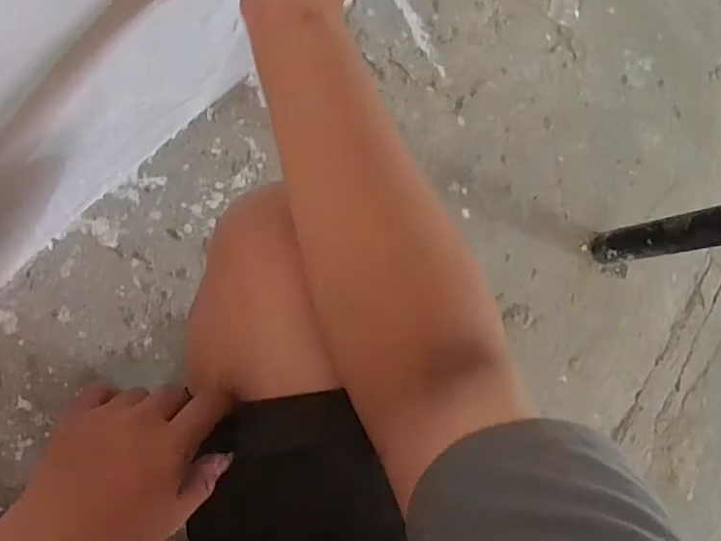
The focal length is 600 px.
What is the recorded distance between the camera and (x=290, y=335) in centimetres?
34.9

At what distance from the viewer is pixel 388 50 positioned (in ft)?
2.867

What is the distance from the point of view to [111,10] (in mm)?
289

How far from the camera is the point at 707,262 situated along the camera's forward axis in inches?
46.36

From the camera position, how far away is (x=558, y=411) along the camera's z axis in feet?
3.086

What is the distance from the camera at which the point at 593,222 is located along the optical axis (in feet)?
3.294

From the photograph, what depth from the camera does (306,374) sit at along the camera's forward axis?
34.8 cm

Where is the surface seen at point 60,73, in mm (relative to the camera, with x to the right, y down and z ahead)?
(-169, -119, 303)

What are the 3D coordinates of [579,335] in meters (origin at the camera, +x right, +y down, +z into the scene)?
(0.379, 0.104, 0.973)

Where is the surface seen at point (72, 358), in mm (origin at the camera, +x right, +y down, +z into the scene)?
(-338, 103, 642)

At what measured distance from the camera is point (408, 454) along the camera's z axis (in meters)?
0.300

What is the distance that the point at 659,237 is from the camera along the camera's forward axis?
0.841 metres
